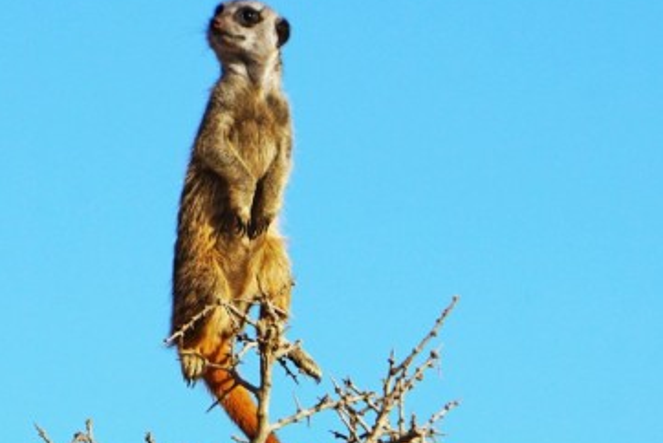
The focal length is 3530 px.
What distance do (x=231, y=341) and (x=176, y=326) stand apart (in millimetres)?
1448

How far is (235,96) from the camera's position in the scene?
51.0 feet

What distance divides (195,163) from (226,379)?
238 centimetres

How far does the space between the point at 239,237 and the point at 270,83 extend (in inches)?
44.4

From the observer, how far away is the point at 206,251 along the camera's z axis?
14.7 m

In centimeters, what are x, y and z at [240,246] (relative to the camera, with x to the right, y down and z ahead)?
(-38, 10, 1481)

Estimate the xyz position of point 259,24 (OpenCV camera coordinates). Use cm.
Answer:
(-32, -88, 1579)

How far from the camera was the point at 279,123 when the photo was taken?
608 inches

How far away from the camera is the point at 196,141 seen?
50.1 feet

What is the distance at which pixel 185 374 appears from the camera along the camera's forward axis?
13.4 meters

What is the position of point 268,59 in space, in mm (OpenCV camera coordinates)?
(-282, -724, 15787)

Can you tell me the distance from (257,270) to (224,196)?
39 centimetres

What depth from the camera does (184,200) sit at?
14.9 m

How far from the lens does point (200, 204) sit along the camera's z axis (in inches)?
586

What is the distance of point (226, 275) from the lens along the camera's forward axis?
578 inches

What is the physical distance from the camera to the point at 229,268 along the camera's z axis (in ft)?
48.3
